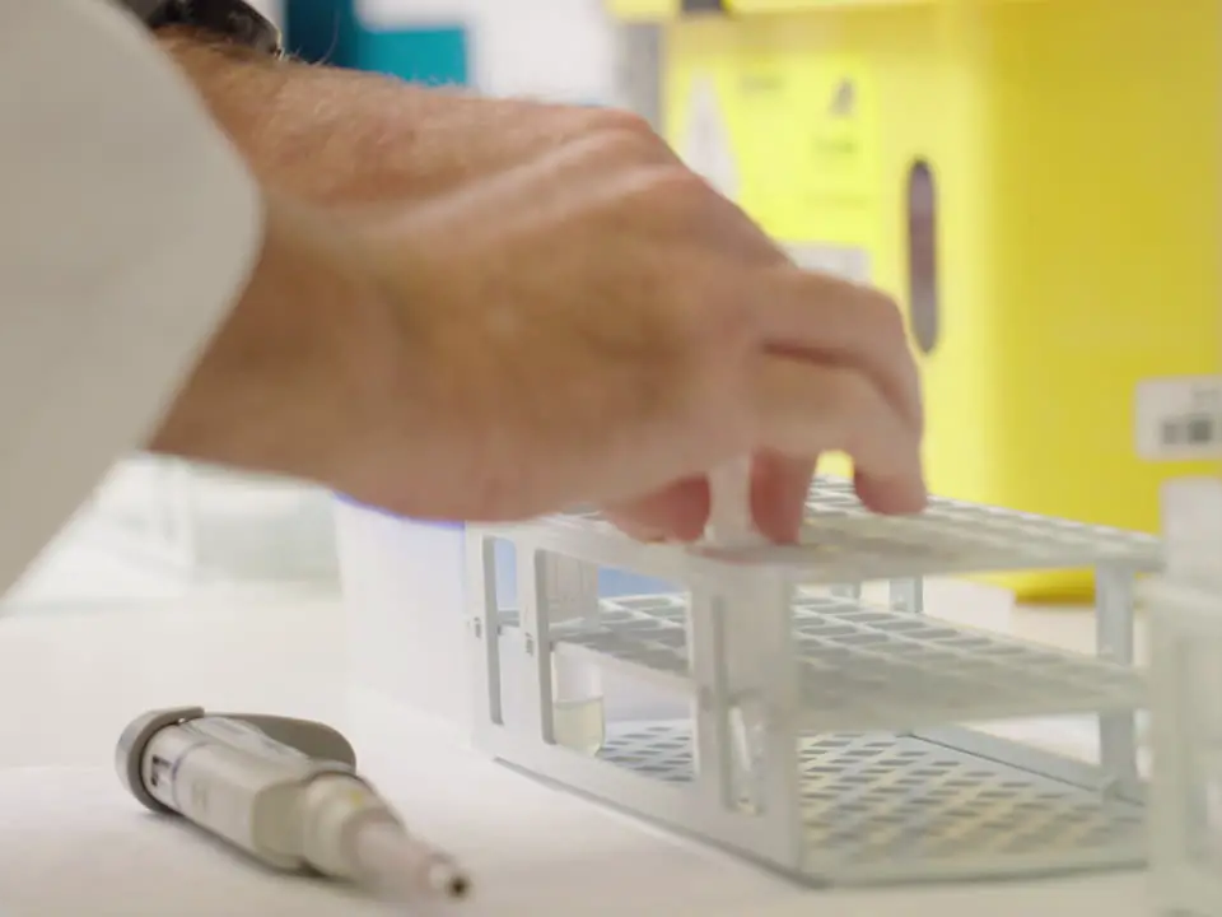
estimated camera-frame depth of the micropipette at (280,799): 38 inches.
